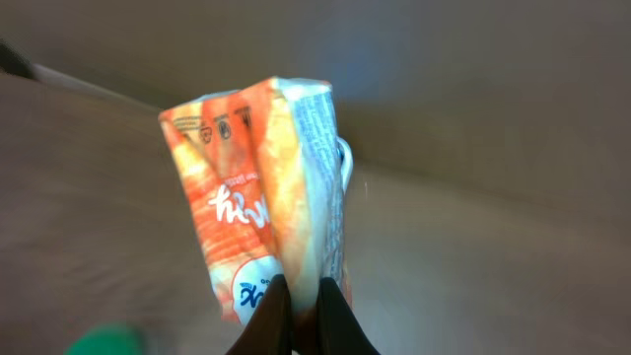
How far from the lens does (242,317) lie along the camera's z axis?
9.9 cm

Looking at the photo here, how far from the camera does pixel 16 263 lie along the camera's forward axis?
0.42 m

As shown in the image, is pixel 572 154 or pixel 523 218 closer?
pixel 572 154

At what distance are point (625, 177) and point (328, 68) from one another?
0.35 metres

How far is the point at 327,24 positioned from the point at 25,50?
565 millimetres

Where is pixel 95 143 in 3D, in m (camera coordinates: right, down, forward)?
(-0.349, -0.053, 0.509)

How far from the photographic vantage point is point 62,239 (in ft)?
1.41

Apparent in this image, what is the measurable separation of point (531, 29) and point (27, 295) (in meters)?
0.61

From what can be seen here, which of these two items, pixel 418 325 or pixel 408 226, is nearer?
pixel 418 325

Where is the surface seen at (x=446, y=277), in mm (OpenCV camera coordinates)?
(164, 125, 392)

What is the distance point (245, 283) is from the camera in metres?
0.10

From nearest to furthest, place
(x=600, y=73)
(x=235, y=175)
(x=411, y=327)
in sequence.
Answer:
(x=235, y=175), (x=600, y=73), (x=411, y=327)

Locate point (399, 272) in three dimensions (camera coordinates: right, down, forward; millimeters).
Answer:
(108, 120, 396)

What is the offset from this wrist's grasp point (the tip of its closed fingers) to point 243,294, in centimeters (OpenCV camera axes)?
(-2.1, 0.1, 0.3)

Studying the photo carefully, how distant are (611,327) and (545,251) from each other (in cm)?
9.6

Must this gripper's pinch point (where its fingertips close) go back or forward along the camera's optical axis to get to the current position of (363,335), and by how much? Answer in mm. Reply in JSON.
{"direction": "back", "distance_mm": 34}

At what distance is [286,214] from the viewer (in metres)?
0.08

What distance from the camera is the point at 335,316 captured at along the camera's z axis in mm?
68

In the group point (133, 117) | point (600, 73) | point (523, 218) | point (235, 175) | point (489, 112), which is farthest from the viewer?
point (133, 117)

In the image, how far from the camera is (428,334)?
1.187 ft

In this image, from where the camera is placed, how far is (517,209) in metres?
0.43

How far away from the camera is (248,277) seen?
9.7 cm

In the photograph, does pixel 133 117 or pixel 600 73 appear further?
pixel 133 117

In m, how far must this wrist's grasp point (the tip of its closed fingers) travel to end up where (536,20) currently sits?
0.28

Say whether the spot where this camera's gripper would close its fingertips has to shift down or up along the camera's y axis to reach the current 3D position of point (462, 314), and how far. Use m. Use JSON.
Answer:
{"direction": "down", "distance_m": 0.126}

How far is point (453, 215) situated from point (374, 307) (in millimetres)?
164
